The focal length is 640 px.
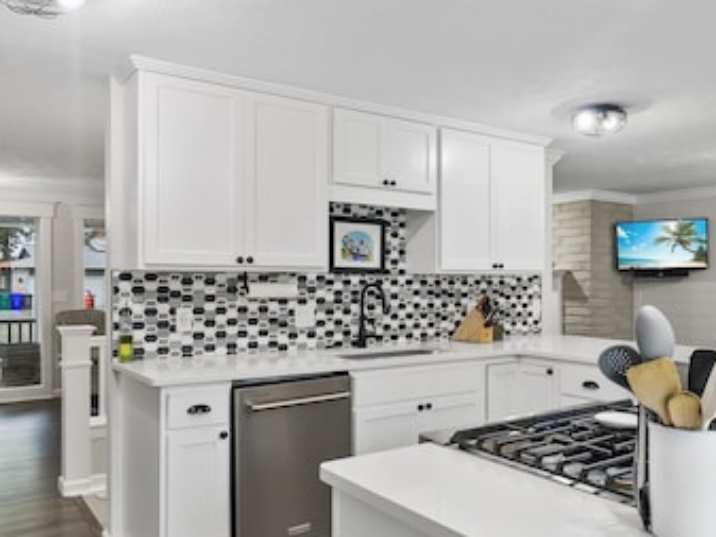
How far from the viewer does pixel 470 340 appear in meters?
3.90

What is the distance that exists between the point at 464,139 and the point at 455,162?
17cm

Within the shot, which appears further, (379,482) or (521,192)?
(521,192)

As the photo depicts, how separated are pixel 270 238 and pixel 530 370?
5.26ft

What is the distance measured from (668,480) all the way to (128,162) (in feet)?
8.76

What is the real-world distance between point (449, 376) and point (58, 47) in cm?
231

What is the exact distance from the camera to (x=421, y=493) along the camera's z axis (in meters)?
1.10

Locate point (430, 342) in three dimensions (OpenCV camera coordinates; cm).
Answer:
(45, 47, 391)

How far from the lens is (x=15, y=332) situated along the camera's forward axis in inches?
273

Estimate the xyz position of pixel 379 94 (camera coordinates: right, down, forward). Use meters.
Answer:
(0.11, -0.88, 3.28)

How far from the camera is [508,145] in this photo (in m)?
4.11

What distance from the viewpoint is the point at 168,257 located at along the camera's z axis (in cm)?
284

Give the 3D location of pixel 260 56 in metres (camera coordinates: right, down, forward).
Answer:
(-0.41, -0.89, 2.74)

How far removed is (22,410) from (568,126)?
5597mm

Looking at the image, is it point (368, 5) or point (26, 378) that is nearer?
point (368, 5)

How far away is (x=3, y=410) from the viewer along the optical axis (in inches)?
245

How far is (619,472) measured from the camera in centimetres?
114

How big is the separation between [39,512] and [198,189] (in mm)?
1988

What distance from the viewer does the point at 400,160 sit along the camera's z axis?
3.61 metres

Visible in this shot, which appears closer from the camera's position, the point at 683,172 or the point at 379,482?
the point at 379,482

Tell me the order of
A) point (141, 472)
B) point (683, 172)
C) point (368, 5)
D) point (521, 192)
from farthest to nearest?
point (683, 172) > point (521, 192) > point (141, 472) > point (368, 5)

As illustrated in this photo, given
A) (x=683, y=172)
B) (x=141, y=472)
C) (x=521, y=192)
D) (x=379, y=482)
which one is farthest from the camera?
(x=683, y=172)

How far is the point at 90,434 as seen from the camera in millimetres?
3775
